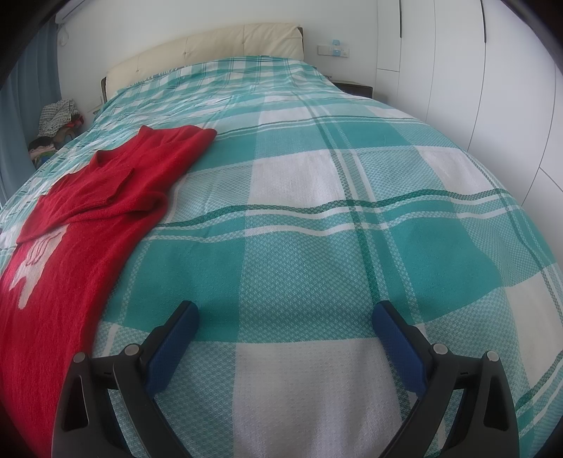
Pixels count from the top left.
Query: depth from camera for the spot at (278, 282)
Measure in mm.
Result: 113 millimeters
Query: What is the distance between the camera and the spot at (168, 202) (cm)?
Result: 17.9 centimeters
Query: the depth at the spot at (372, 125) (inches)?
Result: 9.1 inches
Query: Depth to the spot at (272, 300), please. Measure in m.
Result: 0.106 meters
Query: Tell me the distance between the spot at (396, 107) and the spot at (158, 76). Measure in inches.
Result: 67.4 inches
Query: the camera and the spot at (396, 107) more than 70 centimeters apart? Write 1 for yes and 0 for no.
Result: 1
